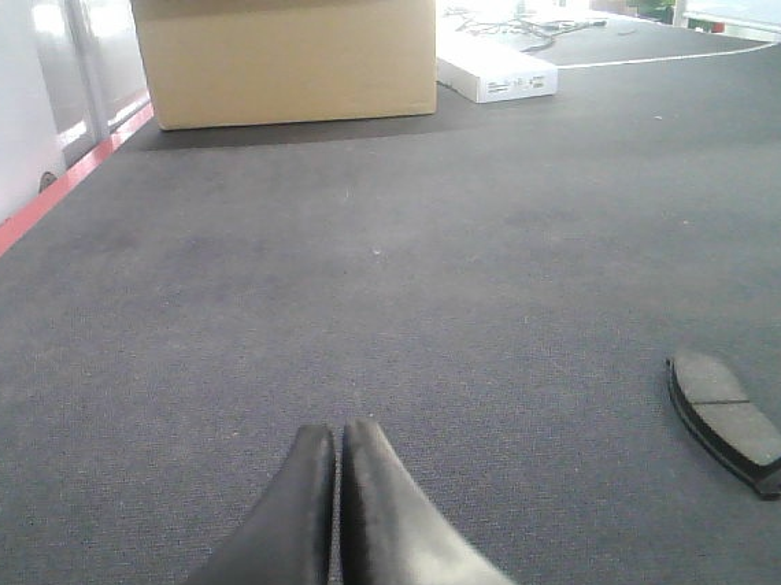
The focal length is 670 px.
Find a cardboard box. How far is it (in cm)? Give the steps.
Location: (228, 62)
Edges: (144, 64), (435, 64)
Size in pixels = 435 - 144 = 291 px
Real size ≈ 45.8 cm
Depth = focal length * real size / size in pixels = 670 * 45.8 / 291 = 105.5 cm
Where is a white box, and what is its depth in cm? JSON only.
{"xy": [484, 69], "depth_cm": 116.4}
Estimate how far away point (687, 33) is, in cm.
169.2
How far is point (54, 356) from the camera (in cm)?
48.1
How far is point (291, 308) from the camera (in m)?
0.521
